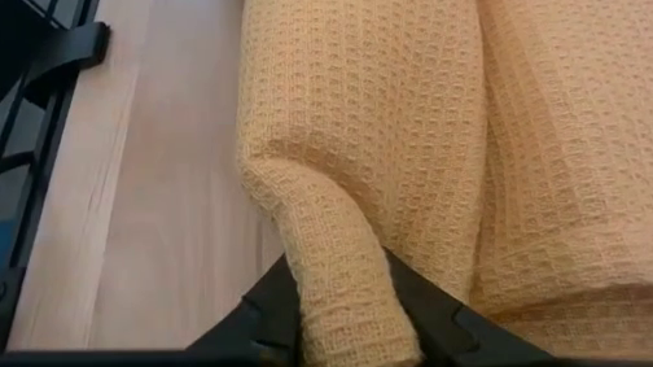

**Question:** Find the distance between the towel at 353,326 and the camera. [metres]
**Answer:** 0.068 m

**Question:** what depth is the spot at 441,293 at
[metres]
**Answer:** 0.079 m

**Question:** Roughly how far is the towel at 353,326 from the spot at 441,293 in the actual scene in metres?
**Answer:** 0.021 m

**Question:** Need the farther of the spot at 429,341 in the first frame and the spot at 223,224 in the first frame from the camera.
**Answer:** the spot at 223,224 in the first frame

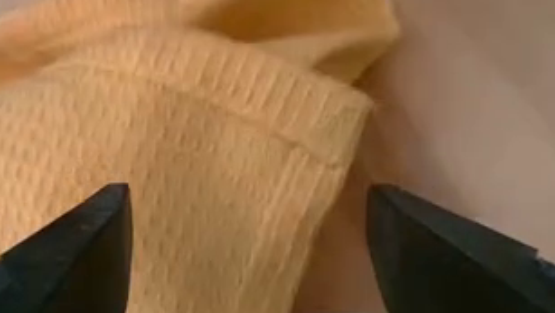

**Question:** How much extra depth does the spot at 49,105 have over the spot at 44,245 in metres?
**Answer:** 0.055 m

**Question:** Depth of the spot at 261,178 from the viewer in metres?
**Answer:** 0.122 m

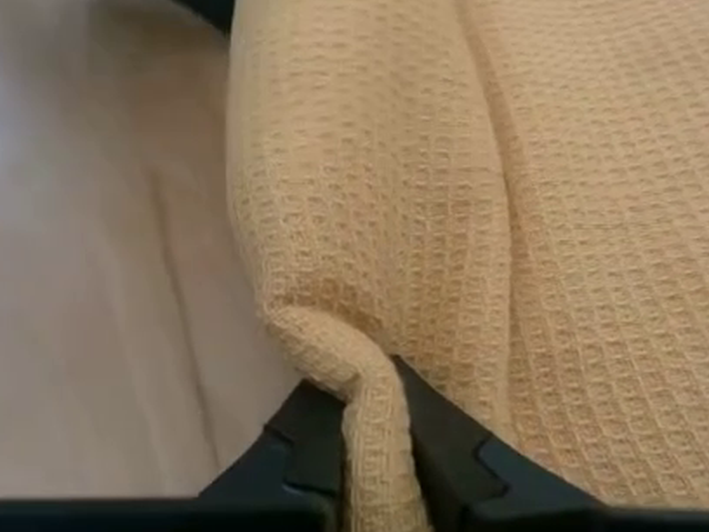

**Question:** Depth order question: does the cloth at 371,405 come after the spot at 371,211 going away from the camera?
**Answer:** no

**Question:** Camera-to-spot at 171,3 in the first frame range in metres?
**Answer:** 0.174 m

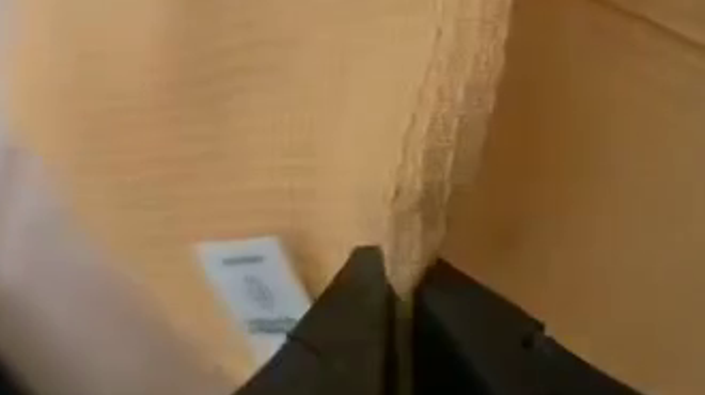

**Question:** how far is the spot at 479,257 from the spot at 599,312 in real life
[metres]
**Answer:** 0.025 m

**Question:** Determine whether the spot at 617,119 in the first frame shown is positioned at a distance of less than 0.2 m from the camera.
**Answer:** yes

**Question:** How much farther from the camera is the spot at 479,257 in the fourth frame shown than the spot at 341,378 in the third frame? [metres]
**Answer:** 0.059 m

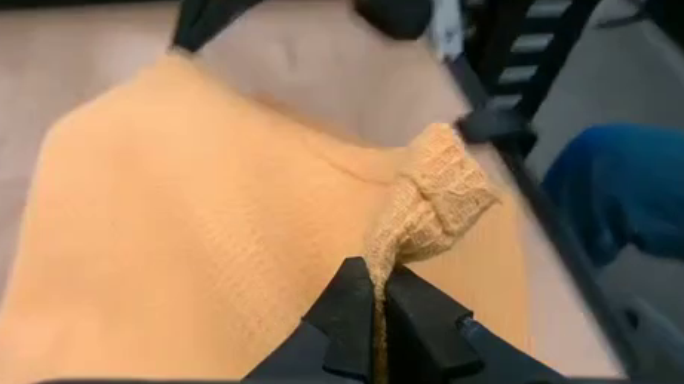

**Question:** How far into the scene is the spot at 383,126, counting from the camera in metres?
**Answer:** 0.351 m

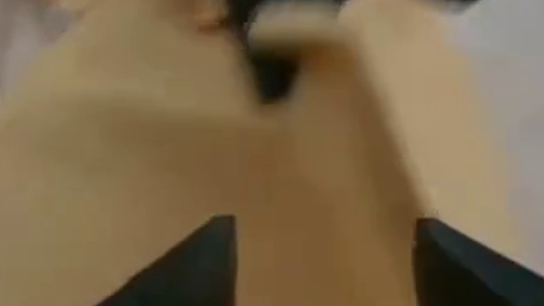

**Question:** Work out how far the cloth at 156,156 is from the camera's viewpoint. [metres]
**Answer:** 0.278 m

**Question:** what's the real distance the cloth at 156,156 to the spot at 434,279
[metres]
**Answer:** 0.205 m

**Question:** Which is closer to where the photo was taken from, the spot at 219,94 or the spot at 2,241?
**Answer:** the spot at 2,241

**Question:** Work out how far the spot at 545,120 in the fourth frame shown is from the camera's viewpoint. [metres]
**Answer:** 0.132 m

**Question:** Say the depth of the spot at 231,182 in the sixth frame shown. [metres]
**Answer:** 0.282 m

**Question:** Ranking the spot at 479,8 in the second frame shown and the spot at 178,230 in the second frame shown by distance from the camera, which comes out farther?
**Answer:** the spot at 479,8 in the second frame shown

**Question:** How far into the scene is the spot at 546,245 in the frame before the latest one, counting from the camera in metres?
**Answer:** 0.297 m

